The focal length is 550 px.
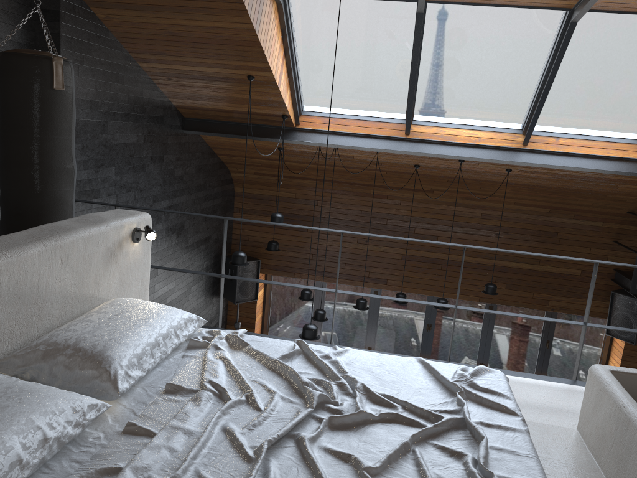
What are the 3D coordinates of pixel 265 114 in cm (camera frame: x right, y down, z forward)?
(-60, -140, 628)

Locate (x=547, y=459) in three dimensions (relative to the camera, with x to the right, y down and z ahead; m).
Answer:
(1.09, 1.06, 2.64)

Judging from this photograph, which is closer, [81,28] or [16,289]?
[16,289]

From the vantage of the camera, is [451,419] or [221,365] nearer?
[451,419]

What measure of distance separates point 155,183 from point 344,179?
122 inches

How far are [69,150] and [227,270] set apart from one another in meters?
5.43

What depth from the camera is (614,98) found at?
5.65 metres

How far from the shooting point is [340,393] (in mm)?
2179

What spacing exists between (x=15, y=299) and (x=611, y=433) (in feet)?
8.56

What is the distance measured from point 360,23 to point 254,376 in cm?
417

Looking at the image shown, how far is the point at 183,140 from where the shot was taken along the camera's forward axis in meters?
6.76

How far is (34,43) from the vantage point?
4.27 meters

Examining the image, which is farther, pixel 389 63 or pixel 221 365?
pixel 389 63

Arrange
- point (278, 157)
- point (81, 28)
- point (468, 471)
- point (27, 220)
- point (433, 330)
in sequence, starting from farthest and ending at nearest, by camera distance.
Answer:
1. point (433, 330)
2. point (278, 157)
3. point (81, 28)
4. point (27, 220)
5. point (468, 471)

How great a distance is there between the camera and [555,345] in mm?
9119

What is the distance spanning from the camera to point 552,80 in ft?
17.5

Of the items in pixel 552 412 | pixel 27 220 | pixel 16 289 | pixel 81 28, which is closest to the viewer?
pixel 16 289

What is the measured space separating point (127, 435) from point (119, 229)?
129 centimetres

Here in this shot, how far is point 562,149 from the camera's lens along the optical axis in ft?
20.1

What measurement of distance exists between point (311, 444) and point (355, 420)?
0.79ft

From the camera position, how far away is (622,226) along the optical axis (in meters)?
8.11

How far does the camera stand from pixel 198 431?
1.83 m

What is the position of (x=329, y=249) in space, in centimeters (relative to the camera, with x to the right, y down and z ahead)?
(18, 19, 897)
